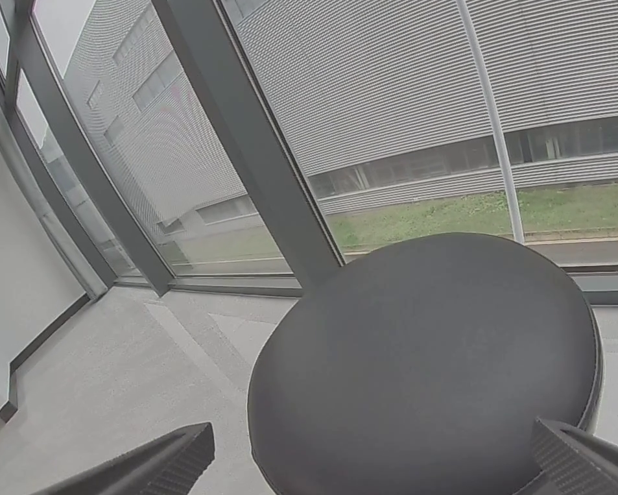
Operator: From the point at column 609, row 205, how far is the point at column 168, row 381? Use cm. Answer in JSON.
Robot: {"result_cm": 155}
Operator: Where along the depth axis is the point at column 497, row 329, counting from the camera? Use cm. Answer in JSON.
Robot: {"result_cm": 22}
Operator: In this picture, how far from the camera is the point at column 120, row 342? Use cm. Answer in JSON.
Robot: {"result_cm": 183}
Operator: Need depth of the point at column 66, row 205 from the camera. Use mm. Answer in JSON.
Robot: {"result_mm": 2754}
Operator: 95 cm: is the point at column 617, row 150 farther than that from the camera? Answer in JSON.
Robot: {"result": false}
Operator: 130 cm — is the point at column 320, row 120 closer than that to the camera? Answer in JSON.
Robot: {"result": true}
